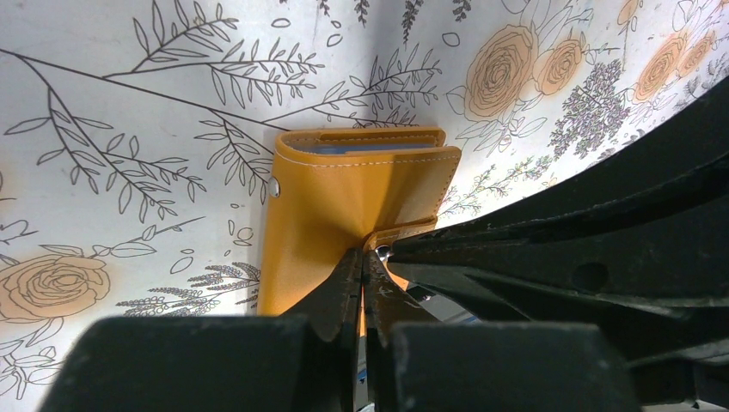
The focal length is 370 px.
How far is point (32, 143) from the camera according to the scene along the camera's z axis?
0.280ft

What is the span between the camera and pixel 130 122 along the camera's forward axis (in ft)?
0.305

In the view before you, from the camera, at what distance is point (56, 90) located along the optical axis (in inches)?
3.22

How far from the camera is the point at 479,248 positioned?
11.8 cm

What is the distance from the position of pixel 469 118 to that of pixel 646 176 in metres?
0.082

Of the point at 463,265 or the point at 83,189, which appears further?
the point at 463,265

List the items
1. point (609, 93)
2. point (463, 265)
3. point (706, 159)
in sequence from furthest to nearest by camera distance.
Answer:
point (609, 93), point (463, 265), point (706, 159)

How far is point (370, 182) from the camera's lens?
128 mm

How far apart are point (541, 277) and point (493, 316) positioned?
0.151ft

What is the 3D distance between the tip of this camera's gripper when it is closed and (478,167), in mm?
80

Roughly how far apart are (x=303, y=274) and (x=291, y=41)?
0.266 feet

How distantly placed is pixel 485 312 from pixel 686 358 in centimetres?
6.2

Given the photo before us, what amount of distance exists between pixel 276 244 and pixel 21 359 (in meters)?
0.087

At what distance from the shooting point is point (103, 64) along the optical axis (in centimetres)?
8.3

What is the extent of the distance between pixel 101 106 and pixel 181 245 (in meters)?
0.051

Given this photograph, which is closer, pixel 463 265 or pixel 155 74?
pixel 155 74

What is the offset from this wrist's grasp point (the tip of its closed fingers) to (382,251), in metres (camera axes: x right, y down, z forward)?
(0.009, -0.002, 0.002)

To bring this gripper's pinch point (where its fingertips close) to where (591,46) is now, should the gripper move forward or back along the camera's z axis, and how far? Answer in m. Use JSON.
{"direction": "forward", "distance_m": 0.026}

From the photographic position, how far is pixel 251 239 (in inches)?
5.40

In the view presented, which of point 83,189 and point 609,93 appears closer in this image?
point 83,189

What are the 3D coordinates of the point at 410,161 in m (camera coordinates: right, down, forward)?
(0.016, -0.017, 0.133)

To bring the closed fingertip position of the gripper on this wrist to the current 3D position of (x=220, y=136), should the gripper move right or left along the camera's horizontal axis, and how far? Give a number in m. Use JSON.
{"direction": "left", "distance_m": 0.041}

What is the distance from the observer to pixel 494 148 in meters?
0.184

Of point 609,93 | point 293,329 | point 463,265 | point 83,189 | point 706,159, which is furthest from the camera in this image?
point 609,93

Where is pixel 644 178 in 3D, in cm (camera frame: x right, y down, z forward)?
(6.7, -0.8, 8.8)

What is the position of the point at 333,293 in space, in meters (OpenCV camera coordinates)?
(-0.009, 0.022, 0.095)

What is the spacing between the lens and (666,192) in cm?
8.3
